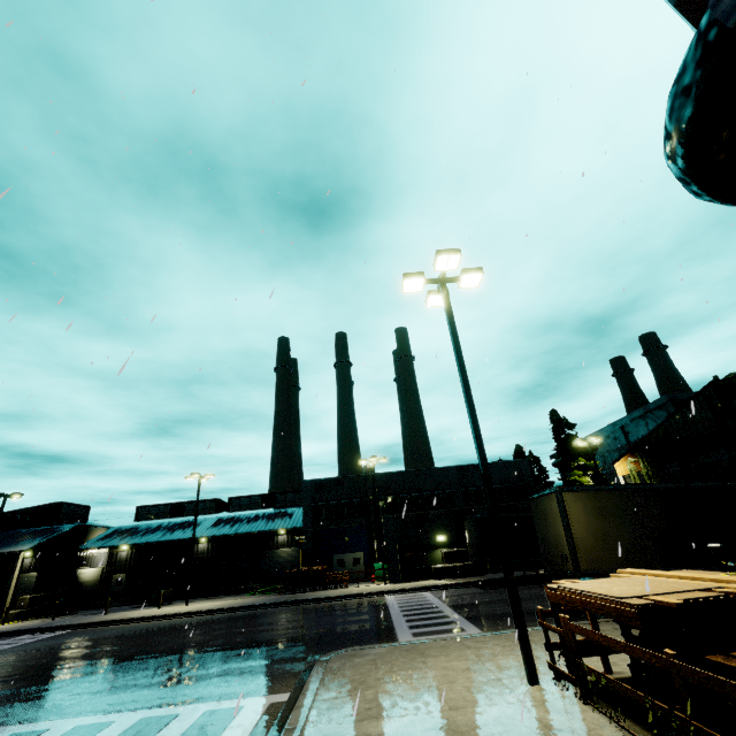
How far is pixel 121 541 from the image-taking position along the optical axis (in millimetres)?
39781

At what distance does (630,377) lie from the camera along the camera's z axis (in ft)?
198

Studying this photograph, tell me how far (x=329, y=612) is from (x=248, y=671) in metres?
10.4

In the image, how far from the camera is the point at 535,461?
67938 millimetres

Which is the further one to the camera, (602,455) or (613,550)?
(602,455)

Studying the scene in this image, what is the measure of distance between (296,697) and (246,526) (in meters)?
36.4

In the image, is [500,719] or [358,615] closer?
[500,719]

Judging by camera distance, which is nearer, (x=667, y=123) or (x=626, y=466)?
(x=667, y=123)

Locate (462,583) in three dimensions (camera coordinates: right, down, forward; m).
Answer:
(6.45, 14.65, 25.00)

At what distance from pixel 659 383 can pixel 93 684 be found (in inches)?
2589

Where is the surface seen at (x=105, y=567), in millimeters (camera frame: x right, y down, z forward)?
(-30705, 23314, 43000)

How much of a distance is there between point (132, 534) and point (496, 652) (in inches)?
1797

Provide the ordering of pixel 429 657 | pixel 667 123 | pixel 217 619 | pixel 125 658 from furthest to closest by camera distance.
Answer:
pixel 217 619 → pixel 125 658 → pixel 429 657 → pixel 667 123

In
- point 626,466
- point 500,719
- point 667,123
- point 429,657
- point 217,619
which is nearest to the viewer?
point 667,123

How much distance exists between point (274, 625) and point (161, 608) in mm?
16369

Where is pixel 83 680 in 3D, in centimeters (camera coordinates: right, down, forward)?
(-902, 989, 1166)

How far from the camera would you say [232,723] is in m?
7.35

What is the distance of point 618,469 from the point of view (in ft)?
105

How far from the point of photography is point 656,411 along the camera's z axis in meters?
46.8

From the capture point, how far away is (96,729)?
7758 mm

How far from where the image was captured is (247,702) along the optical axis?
841 centimetres

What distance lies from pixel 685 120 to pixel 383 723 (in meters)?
9.24

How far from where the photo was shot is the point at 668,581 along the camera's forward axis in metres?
6.06
